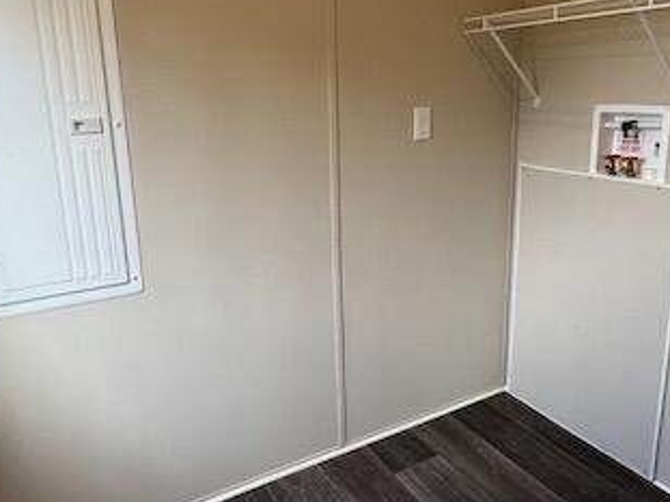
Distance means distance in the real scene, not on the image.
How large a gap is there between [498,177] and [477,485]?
1.20 metres

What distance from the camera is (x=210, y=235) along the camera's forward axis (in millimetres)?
1796

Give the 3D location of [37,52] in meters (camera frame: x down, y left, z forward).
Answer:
(-0.50, 0.74, 1.44)

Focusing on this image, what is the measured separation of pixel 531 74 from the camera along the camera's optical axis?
2.16 m

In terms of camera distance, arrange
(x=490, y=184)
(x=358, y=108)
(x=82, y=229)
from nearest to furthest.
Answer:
(x=82, y=229) < (x=358, y=108) < (x=490, y=184)

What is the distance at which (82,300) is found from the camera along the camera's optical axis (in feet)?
5.44

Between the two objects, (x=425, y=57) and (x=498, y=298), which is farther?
(x=498, y=298)

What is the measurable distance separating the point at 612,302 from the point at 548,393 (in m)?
0.58

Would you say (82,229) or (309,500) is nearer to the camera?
(82,229)

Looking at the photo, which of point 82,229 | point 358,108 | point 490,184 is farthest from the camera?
point 490,184

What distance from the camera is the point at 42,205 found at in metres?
1.54

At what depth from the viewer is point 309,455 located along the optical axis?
221 cm

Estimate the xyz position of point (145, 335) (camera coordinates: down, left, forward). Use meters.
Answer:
(0.25, 0.56, 1.78)

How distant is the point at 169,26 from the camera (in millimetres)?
1580

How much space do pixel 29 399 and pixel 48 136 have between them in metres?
0.73

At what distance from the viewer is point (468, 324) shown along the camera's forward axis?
2438mm

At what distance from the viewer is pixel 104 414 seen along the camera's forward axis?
1.78 m

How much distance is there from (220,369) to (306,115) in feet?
2.93

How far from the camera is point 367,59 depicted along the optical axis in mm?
1903

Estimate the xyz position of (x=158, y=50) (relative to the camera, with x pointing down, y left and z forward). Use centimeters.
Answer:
(-57, 49, 158)

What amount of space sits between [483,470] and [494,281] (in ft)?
2.55

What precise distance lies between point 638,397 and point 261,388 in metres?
1.36

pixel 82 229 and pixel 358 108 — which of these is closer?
pixel 82 229
